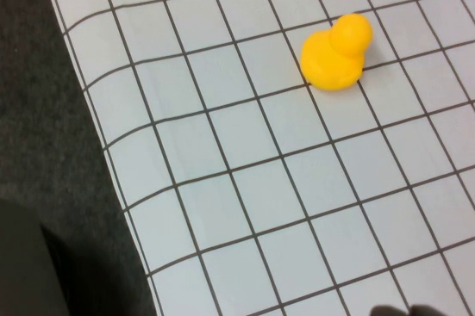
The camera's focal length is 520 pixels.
Query: What's the yellow duck at <337, 51>'s width?
Result: 1.7 inches
